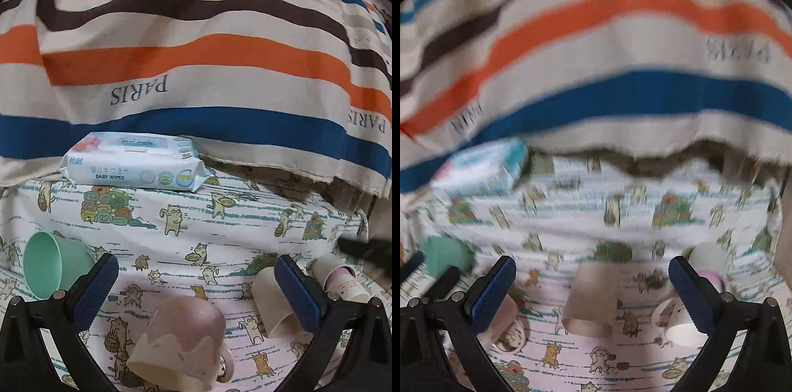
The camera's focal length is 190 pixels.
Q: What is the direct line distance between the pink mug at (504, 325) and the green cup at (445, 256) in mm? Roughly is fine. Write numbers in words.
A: one hundred ninety-nine millimetres
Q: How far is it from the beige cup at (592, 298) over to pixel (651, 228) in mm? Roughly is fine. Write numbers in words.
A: one hundred fifty-two millimetres
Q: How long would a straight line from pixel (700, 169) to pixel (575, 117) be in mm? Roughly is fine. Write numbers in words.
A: two hundred fifty-seven millimetres
